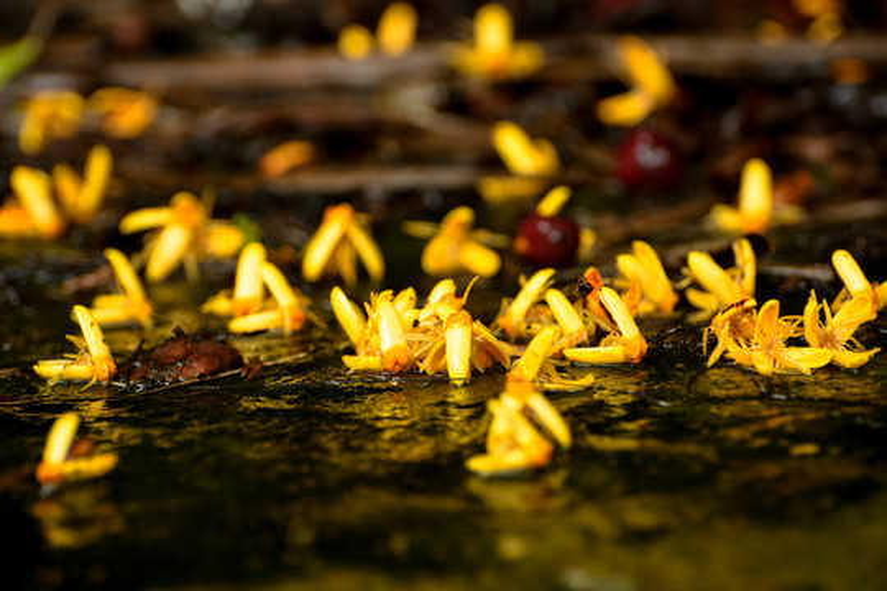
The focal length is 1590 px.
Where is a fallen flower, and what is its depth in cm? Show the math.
Position in the image: (183, 235)
Opposite edges: (122, 232), (243, 233)
Apparent span = sqrt((243 - 122)^2 + (233 - 232)^2) = 121 px
Real span ≈ 1.7 cm
Depth = focal length * real span / apparent span = 1590 * 1.7 / 121 = 22.3 cm
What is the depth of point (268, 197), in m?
0.281
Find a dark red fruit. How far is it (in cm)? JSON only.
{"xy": [547, 240], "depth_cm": 21.9}
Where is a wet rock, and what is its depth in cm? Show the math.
Position in the image: (184, 361)
Opposite edges: (119, 370), (258, 361)
Apparent span = sqrt((258 - 119)^2 + (370 - 361)^2) = 139 px
Real span ≈ 1.6 cm
Depth = focal length * real span / apparent span = 1590 * 1.6 / 139 = 18.3 cm
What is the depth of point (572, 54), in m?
0.316
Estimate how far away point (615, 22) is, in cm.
34.2
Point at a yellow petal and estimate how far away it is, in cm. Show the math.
Position in the image: (94, 183)
Opposite edges: (82, 222), (104, 146)
Apparent span = sqrt((104 - 82)^2 + (222 - 146)^2) = 79 px
Real span ≈ 1.3 cm
Depth = focal length * real span / apparent span = 1590 * 1.3 / 79 = 26.2 cm
